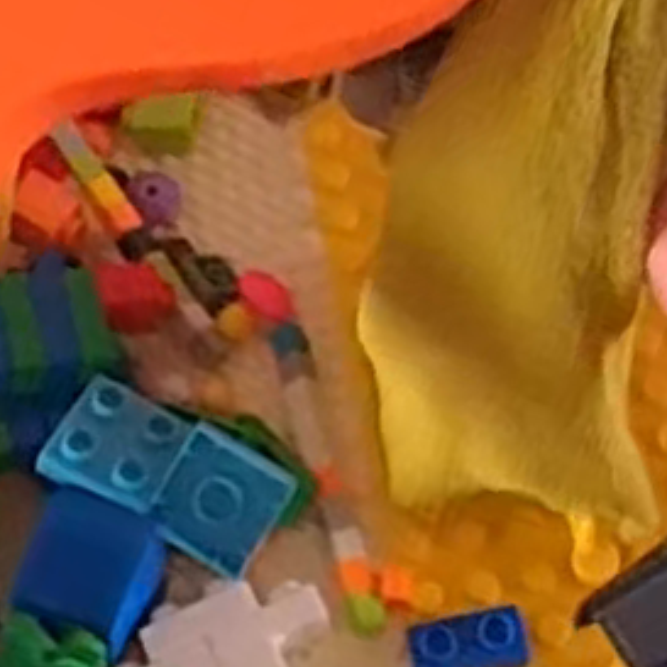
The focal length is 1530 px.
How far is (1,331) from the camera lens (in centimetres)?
42.6

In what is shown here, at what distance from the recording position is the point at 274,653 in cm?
41.1

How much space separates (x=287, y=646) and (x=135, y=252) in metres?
0.130

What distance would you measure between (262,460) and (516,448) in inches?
3.00

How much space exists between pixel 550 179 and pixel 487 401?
0.271 feet

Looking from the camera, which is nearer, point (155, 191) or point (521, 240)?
point (521, 240)

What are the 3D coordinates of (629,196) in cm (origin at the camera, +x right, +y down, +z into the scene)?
(6.1, -2.8, 31.1)

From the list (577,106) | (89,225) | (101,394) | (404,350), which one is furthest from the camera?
(89,225)

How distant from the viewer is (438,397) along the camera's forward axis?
38.7cm

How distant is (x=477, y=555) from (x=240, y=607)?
69 mm

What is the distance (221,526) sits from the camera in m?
0.422

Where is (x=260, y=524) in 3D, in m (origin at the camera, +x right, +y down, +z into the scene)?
(-0.020, 0.052, 0.422)

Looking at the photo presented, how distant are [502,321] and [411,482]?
0.292 ft

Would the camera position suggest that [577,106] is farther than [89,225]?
No

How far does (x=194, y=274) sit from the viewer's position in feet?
1.539

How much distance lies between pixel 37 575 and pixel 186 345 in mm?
84

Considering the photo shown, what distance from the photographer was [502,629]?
408 millimetres

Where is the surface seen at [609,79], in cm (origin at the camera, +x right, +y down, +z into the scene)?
(5.5, -5.0, 30.1)

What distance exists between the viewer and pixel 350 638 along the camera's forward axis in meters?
0.424

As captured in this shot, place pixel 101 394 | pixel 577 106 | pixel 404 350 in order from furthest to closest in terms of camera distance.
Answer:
pixel 101 394
pixel 404 350
pixel 577 106

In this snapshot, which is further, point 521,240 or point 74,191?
point 74,191

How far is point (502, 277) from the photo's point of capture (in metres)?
0.327

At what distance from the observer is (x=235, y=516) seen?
0.422m
